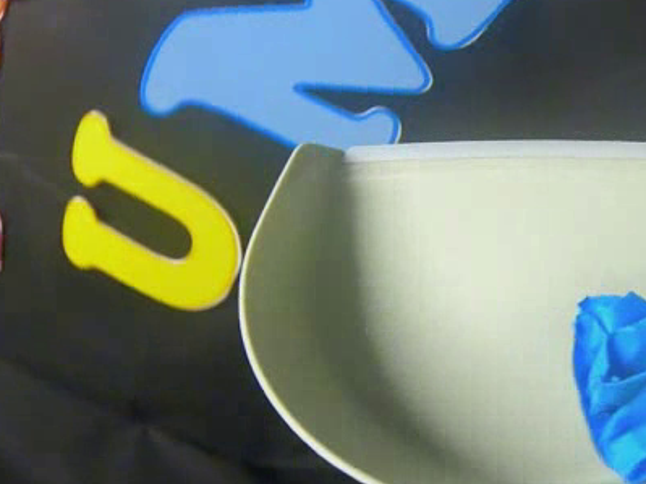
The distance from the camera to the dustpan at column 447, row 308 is 159 mm.
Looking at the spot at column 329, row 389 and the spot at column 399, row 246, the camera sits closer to the spot at column 329, row 389.
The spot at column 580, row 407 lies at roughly 129 mm from the camera.
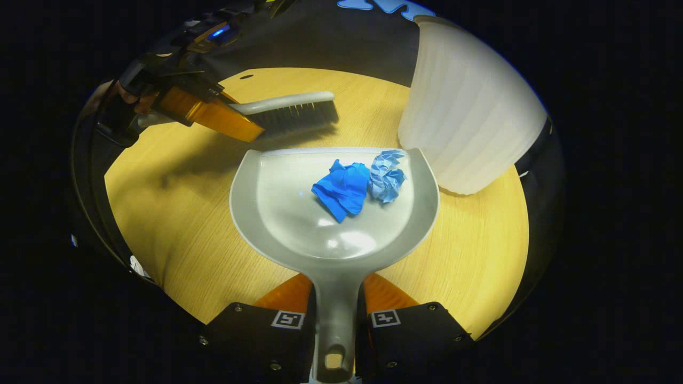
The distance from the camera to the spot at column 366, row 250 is 150 mm.
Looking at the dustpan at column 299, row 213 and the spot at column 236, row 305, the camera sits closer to the spot at column 236, row 305.
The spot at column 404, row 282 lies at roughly 154 mm from the camera.
